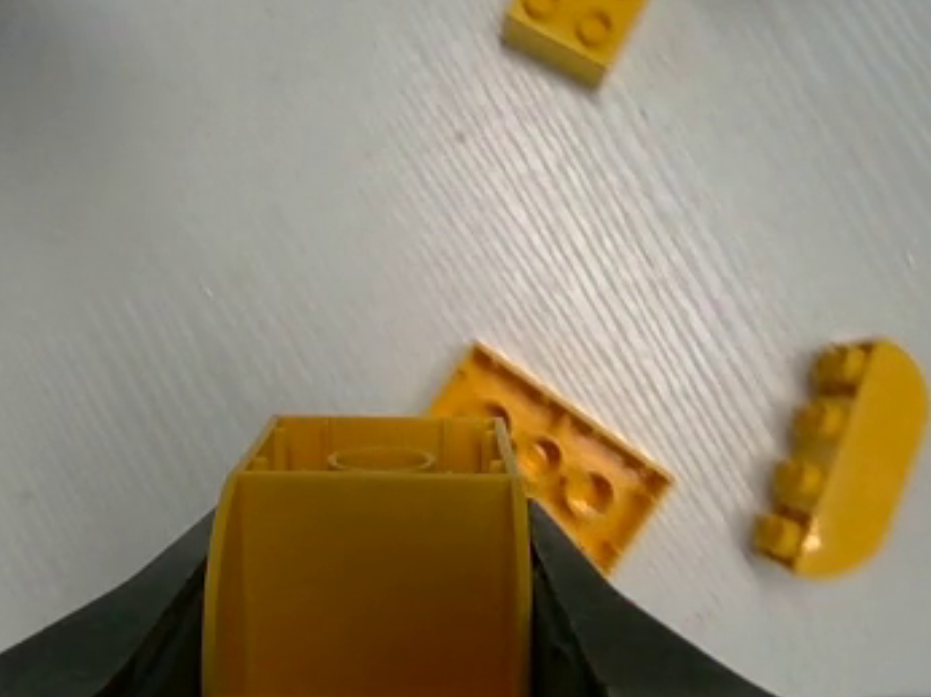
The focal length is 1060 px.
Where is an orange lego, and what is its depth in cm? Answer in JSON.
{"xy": [601, 491], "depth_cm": 27.8}
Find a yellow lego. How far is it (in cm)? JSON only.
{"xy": [571, 14], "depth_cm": 27.7}
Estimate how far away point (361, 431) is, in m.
0.149
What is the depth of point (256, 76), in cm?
29.8
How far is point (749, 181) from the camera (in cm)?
29.5
